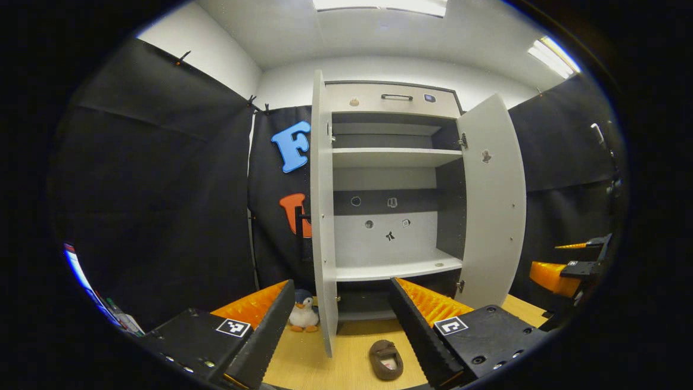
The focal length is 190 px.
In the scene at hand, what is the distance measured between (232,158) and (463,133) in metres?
1.203

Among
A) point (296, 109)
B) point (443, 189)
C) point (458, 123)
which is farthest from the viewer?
point (296, 109)

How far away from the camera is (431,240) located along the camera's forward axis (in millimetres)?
857

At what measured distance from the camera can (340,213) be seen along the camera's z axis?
0.869 meters

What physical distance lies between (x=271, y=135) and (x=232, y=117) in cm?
34.2

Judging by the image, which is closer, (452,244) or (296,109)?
(452,244)

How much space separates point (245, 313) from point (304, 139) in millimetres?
1268

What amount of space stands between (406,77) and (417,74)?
149 mm

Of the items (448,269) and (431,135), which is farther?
(431,135)

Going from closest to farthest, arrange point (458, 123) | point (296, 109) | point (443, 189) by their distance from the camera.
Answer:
point (458, 123) → point (443, 189) → point (296, 109)

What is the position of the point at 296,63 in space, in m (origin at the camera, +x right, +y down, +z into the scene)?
(-0.550, -1.689, 1.610)

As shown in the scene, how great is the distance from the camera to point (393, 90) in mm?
611

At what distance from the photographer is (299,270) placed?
118.6 cm

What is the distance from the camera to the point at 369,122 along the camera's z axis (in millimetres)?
717

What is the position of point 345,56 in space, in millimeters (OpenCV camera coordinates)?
(6, -1759, 1594)

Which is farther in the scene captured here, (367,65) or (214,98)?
(367,65)

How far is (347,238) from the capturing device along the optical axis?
861 mm

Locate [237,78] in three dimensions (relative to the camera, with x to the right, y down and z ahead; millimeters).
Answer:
(-1003, -1241, 1236)

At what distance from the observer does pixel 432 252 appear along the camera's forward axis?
2.639ft

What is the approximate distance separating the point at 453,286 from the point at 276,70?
2565 millimetres

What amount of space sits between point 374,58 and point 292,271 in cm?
238.1

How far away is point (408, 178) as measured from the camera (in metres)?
0.879

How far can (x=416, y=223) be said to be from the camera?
2.833ft
